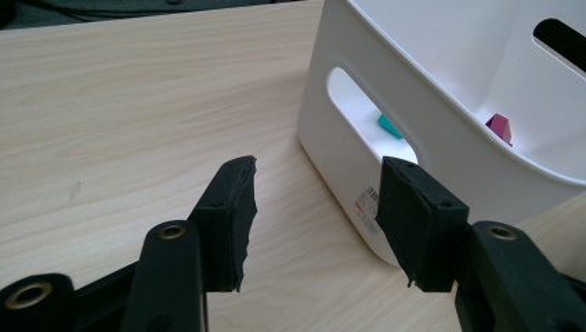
Q1. State how much farther from the camera the bin at pixel (444, 132) is than pixel (237, 165).
A1. 36 millimeters

Q2. Distance from the bin at pixel (444, 132) to pixel (451, 74)?
A2. 273 millimeters

Q3. How far off is pixel (438, 274) from whoever took this picture?
A3. 76 millimeters

Q4. Pixel (438, 274) and pixel (501, 100): distance?
A4. 350 millimeters

Q5. what depth is pixel (451, 74) at
A5. 360 millimeters

